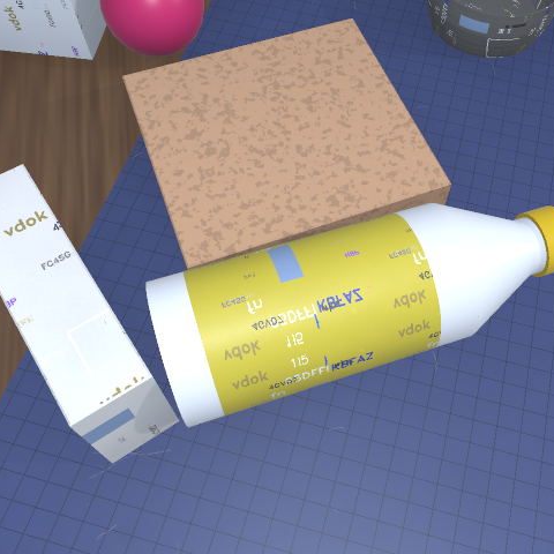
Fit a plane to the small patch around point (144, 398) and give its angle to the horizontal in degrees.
Roughly 90 degrees.
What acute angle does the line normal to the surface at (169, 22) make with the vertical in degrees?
Roughly 75 degrees.
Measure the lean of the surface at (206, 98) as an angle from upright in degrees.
Roughly 90 degrees.
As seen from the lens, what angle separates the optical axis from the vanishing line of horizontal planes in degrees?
Roughly 61 degrees.
